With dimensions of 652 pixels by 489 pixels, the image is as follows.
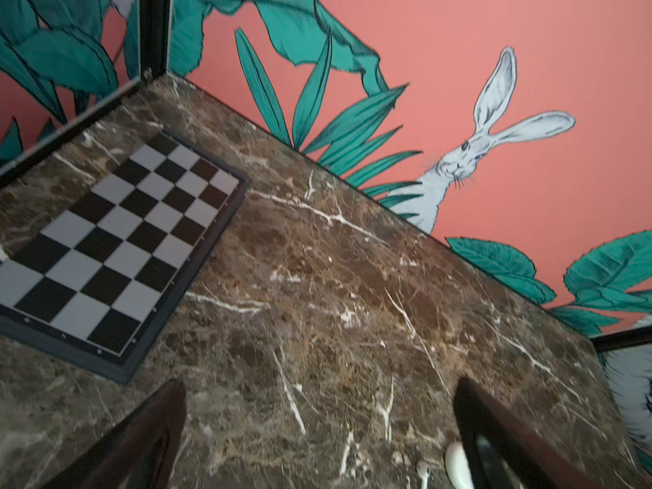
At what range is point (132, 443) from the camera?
0.226ft

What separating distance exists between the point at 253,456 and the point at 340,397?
113mm

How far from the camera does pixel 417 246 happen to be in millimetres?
556

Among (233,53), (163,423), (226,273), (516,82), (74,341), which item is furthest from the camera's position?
(233,53)

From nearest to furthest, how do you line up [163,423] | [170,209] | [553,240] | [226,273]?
[163,423], [170,209], [226,273], [553,240]

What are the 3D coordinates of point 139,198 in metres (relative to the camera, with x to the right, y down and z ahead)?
(-0.198, -0.046, 0.282)

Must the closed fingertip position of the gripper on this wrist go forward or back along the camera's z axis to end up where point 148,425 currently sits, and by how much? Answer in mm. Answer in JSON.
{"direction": "back", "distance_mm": 19}

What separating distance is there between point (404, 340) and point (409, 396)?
0.070 metres

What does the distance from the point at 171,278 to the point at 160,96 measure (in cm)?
29.7

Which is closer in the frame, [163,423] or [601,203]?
[163,423]

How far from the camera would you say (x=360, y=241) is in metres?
0.481

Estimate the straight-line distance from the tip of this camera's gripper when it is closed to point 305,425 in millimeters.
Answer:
249

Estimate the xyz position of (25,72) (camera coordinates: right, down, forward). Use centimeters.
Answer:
(-31.8, -17.0, 27.3)

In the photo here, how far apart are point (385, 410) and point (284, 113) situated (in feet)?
1.531

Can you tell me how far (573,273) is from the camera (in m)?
0.645

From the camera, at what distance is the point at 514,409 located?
0.479m

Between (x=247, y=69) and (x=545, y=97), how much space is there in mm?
461

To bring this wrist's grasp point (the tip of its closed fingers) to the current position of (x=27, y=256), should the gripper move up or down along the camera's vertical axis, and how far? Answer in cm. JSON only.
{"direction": "up", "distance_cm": 3.9}

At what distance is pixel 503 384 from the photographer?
0.495 meters

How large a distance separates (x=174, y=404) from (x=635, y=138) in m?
0.650

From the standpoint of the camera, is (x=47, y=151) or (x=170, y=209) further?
(x=47, y=151)

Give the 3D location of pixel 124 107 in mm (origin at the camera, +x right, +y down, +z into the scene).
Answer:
(-278, -177, 363)

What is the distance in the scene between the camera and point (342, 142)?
0.514 meters

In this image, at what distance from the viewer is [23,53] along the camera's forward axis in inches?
10.34

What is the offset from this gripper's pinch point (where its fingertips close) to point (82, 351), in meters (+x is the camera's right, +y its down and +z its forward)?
(-0.187, 0.030, 0.114)

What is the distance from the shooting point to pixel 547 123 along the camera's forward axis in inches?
17.09
